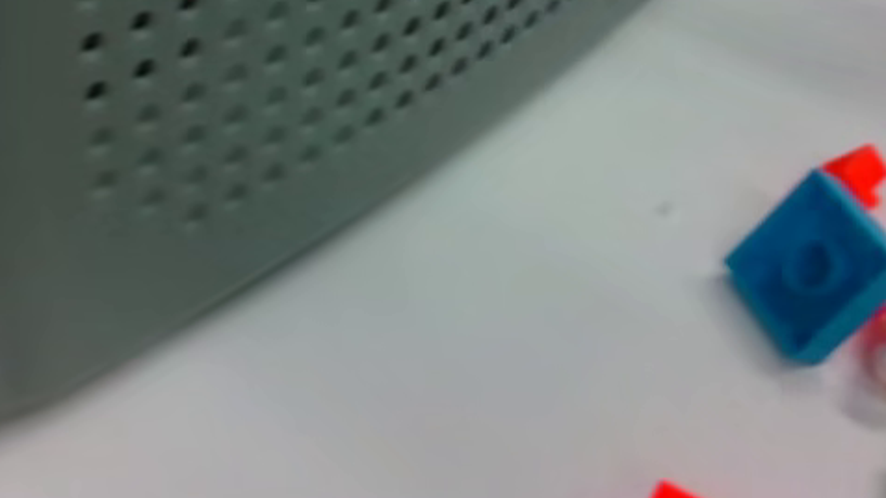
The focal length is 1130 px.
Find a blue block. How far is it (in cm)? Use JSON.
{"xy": [816, 268], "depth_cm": 25.8}
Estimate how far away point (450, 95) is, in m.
0.283
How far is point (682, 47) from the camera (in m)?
0.359
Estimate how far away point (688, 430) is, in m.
0.243
